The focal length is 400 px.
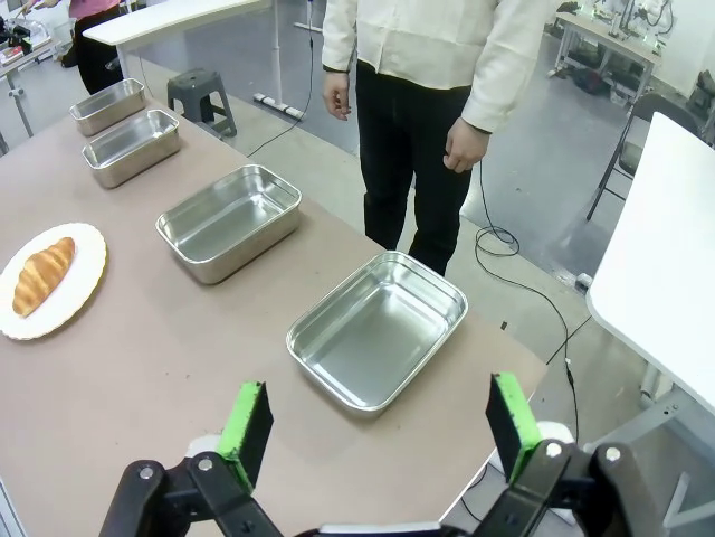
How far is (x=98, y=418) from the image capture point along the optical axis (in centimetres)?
37.6

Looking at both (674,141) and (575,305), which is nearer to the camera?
(674,141)

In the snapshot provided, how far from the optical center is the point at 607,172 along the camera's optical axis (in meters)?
1.93

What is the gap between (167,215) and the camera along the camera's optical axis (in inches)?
20.19

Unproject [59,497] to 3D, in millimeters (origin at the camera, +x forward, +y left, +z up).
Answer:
(309, 331, -244)

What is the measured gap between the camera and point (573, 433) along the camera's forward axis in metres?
1.28

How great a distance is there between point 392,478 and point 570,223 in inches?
80.81

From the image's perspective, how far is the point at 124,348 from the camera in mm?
437

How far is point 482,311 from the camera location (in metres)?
1.61

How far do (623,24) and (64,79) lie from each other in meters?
5.77

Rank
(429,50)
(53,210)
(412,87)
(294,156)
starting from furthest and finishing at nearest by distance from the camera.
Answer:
(294,156) → (412,87) → (429,50) → (53,210)

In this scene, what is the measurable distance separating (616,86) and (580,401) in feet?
12.03

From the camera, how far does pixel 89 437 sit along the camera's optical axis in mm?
360

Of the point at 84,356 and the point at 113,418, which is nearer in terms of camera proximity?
the point at 113,418

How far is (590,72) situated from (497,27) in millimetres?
3909

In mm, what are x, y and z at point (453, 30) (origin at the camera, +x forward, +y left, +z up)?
(666, -184, 477)

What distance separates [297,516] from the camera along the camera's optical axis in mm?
337
